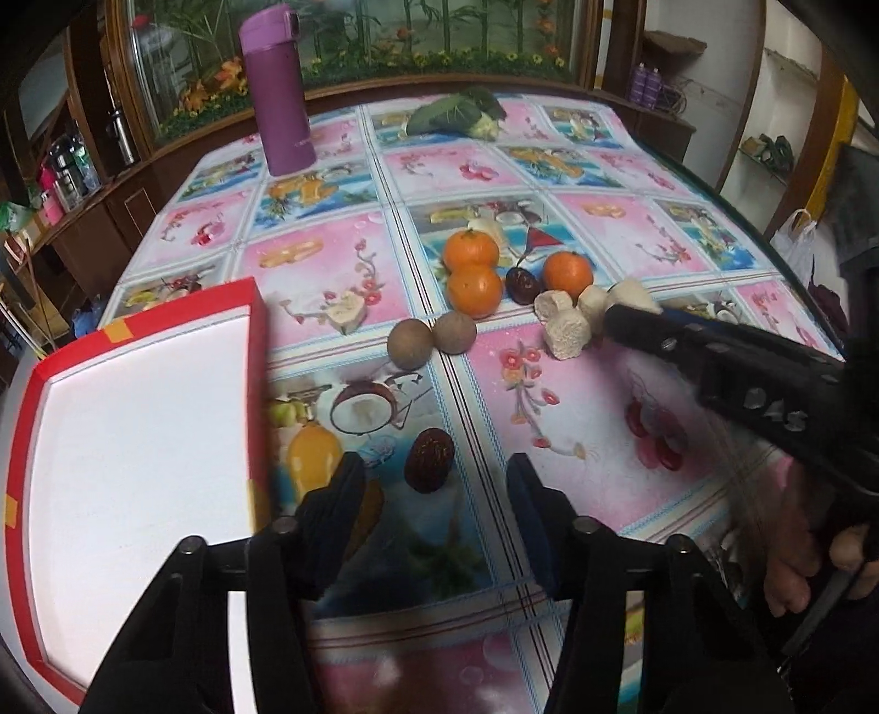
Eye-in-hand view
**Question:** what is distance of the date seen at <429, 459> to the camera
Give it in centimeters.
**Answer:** about 13.7 cm

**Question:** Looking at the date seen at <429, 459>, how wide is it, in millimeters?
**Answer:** about 20 mm

